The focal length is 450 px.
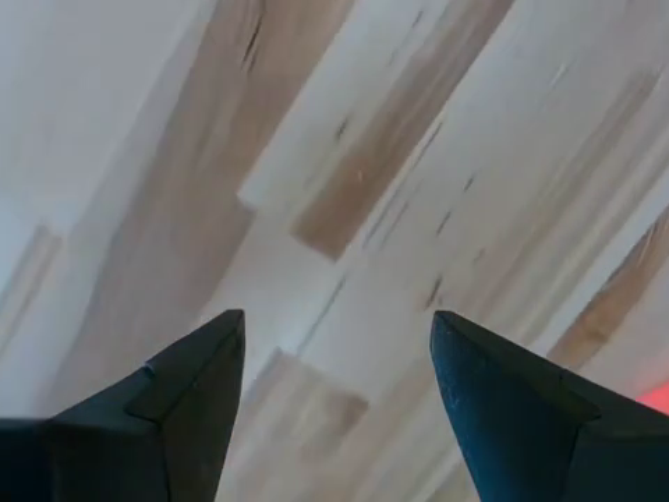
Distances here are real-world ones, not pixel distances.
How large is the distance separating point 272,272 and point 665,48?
0.157 metres

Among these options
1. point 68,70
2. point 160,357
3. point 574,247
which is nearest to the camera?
point 160,357

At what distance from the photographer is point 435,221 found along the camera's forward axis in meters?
0.167

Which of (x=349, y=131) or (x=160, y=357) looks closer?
(x=160, y=357)

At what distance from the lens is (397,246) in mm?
168

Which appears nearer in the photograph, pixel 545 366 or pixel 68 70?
pixel 545 366

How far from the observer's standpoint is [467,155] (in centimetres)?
16.4

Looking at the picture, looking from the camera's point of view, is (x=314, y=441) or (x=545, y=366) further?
(x=314, y=441)

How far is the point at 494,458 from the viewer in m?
0.080

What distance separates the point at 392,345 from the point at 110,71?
0.463 ft

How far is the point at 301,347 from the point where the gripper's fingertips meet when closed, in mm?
66

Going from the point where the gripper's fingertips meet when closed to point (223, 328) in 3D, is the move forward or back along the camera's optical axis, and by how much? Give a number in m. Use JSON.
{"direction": "back", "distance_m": 0.019}

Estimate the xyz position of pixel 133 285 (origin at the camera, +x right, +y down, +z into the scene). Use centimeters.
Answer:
(-7.5, 1.3, 16.3)

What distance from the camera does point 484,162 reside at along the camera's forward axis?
0.165 m

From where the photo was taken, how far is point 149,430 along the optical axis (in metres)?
0.054

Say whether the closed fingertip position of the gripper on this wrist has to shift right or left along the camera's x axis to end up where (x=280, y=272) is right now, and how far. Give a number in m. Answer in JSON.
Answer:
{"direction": "left", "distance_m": 0.023}

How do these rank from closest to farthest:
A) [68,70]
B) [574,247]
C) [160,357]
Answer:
[160,357] → [68,70] → [574,247]

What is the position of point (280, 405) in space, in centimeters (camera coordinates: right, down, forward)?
(-2.1, 6.1, 17.5)

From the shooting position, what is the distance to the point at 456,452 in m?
0.184

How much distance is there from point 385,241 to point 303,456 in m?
0.092

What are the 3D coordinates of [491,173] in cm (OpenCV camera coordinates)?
(5.6, -2.8, 16.6)

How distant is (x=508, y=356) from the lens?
0.083 metres

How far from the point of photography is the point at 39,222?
15.7 cm

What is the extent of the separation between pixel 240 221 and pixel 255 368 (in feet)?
0.188

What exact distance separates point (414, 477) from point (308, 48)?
0.170 meters

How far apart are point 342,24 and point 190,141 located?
65 millimetres

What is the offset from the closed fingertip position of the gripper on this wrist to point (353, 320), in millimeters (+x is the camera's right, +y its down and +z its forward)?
(4, 6, 62)
